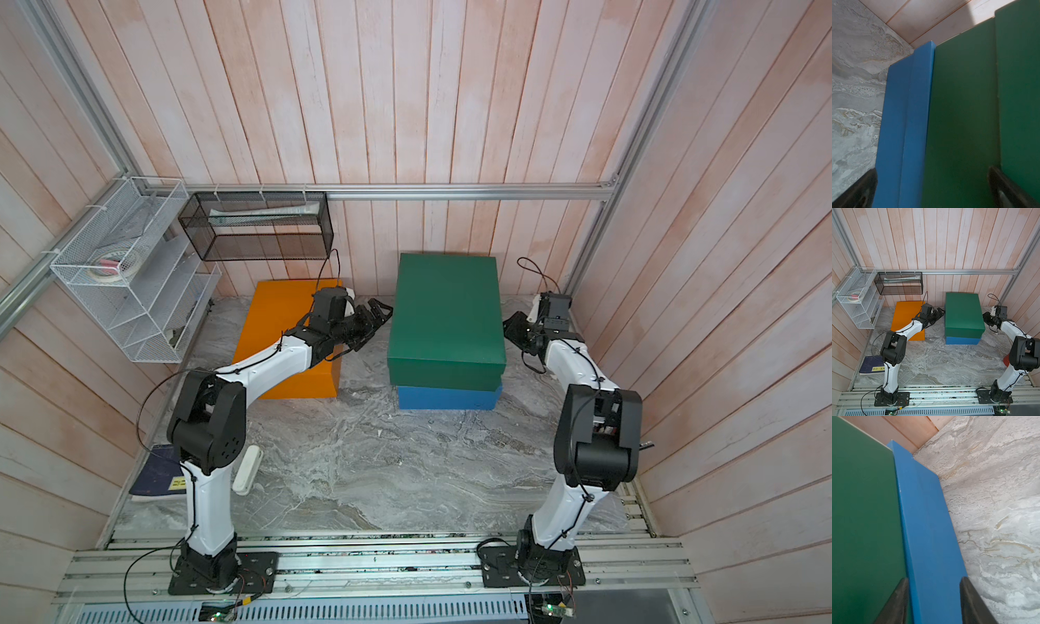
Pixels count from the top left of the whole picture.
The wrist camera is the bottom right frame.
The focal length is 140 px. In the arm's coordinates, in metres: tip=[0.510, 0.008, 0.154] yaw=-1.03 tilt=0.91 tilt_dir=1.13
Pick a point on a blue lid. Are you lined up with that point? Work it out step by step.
Blue lid: at (927, 524)
Spot straight below the gripper: (936, 586)
Gap right in the picture ~ -0.051 m
Gap up in the picture ~ 0.049 m
Picture right, in the arm's axes = (cos(yaw), sin(yaw)) = (cos(-1.03), sin(-1.03)) = (0.515, -0.857)
Picture up, in the arm's axes = (-sin(yaw), cos(yaw)) = (0.857, 0.515)
Move = gap right * picture right + gap up * picture up = -0.051 * (0.515, -0.857) + 0.049 * (0.857, 0.515) = (0.016, 0.069) m
Target = tip + move = (0.510, 0.008) + (0.016, 0.069) = (0.526, 0.077) m
Length of the move = sqrt(0.016**2 + 0.069**2) = 0.071 m
Lined up (within 0.02 m)? 0.071 >= 0.02, so no
